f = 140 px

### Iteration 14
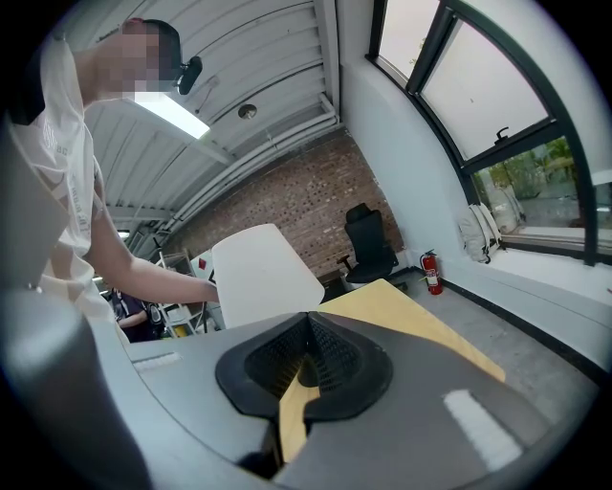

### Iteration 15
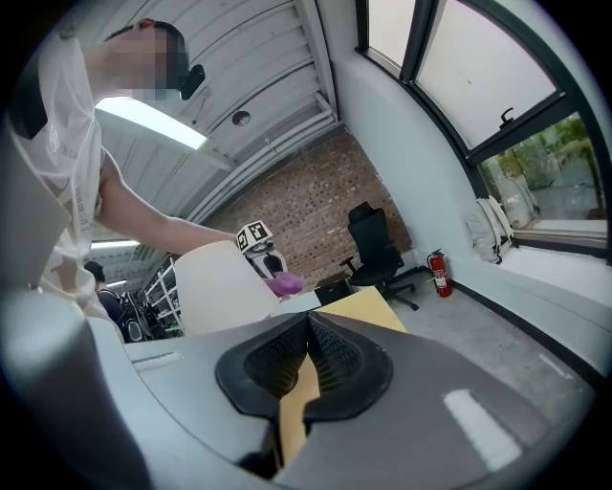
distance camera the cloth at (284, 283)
Its depth is about 0.35 metres.
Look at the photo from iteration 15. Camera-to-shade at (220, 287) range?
I'd estimate 0.22 metres.
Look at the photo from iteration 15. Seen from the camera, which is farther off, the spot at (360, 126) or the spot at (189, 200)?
The more distant is the spot at (189, 200).
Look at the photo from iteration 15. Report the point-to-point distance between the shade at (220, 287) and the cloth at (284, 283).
I'd say 0.16 metres.
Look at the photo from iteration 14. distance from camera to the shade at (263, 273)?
0.22 metres or so.
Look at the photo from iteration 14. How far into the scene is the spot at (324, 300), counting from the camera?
Close to 1.79 metres.
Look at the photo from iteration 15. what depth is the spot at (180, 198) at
Roughly 2.16 metres from the viewpoint.
